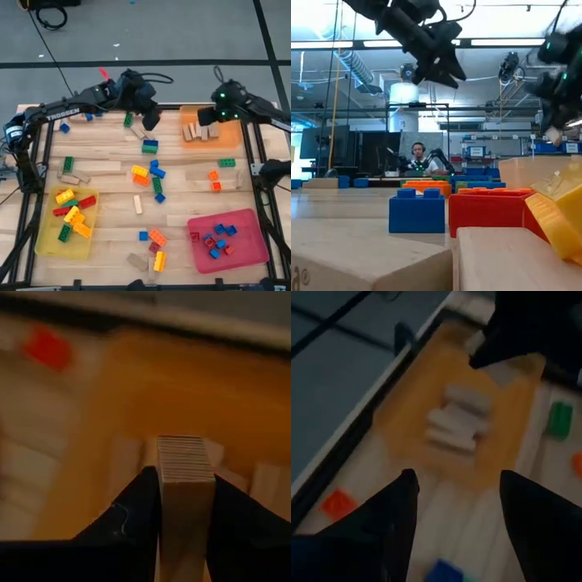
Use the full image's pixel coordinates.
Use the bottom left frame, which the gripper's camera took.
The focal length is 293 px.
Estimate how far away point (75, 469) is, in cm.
23.7
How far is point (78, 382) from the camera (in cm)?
28.8
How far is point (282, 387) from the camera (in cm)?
21.2
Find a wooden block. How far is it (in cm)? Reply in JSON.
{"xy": [182, 501], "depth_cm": 7.7}
